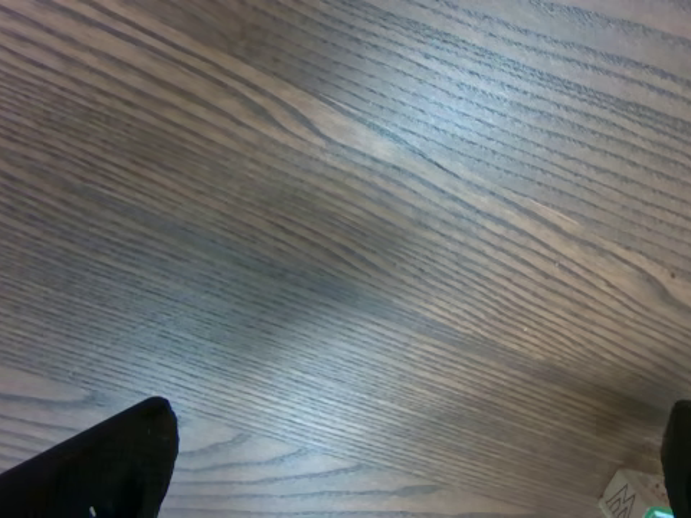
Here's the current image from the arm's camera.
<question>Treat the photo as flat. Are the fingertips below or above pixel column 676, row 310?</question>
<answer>below</answer>
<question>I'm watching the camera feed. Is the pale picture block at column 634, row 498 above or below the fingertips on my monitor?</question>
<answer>below</answer>
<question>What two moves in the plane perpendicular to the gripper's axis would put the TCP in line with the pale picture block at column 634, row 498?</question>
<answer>right: 12.9 centimeters, down: 17.1 centimeters</answer>
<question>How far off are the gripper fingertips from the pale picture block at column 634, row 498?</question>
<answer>24.2 centimeters</answer>
